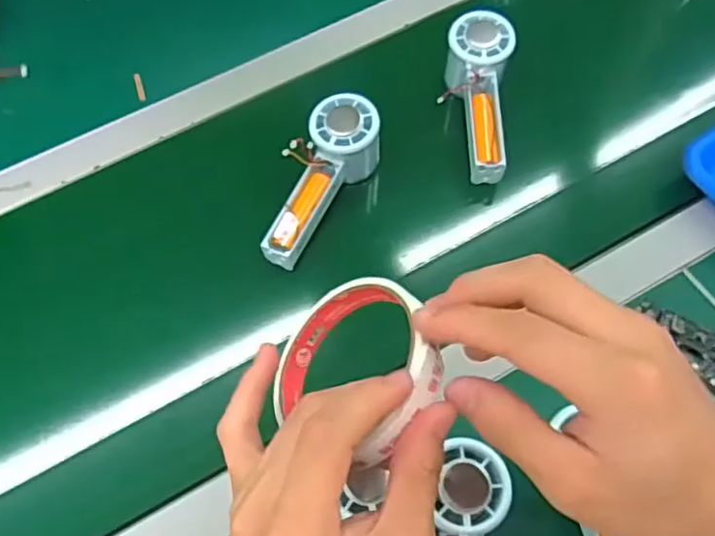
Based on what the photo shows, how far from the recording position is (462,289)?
0.892 ft

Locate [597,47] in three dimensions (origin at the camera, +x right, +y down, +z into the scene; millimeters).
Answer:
(339, -311, 924)

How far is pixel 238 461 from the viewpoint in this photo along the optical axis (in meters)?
0.273

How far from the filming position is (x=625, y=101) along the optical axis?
102.4cm

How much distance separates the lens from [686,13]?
0.956 m

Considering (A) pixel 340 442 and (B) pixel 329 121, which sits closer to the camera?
(A) pixel 340 442

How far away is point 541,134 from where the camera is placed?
97.4 centimetres

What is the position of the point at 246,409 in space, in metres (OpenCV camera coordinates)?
(-0.049, 0.063, 0.279)

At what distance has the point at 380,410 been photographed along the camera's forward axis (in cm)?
23.9

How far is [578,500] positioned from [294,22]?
594 mm

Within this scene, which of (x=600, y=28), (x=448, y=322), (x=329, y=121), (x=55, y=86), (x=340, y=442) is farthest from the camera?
(x=600, y=28)

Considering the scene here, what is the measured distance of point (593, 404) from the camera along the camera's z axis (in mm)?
229

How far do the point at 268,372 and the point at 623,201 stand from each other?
0.906 metres

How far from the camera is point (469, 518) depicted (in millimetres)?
387

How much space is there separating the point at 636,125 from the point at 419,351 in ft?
3.026

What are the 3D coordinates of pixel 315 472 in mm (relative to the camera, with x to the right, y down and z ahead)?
(-15, 73, 223)

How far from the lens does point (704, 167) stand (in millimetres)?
537

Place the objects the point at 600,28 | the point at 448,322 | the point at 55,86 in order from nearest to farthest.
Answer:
1. the point at 448,322
2. the point at 55,86
3. the point at 600,28

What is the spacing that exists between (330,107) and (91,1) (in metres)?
0.336

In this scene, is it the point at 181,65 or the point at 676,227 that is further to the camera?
the point at 181,65

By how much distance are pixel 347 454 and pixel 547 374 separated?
7.8 centimetres

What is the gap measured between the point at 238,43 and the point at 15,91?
231 mm

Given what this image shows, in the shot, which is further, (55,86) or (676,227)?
(55,86)
